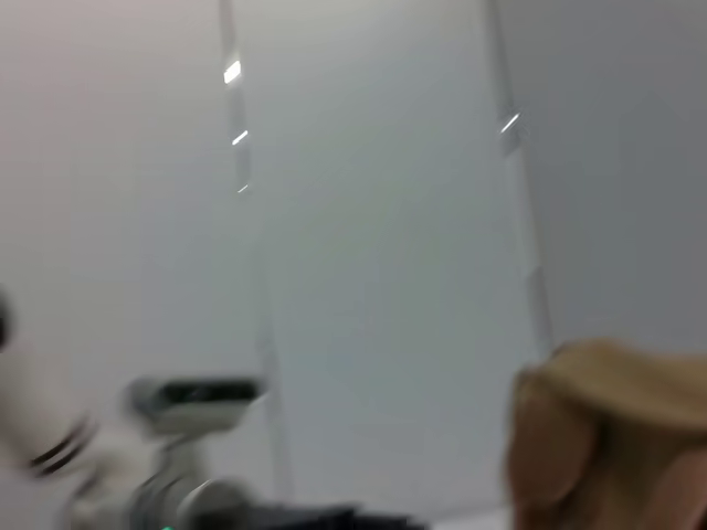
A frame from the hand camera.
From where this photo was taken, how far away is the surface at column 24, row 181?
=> 0.819m
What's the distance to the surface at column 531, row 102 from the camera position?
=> 0.968m
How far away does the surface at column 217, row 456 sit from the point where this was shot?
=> 0.846m
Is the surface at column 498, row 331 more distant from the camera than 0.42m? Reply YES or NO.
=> YES
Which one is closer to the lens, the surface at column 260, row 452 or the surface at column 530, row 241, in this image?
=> the surface at column 260, row 452
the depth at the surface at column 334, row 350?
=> 0.901m
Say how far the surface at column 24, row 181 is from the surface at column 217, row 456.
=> 0.411m
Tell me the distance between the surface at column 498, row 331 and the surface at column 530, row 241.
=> 0.146m
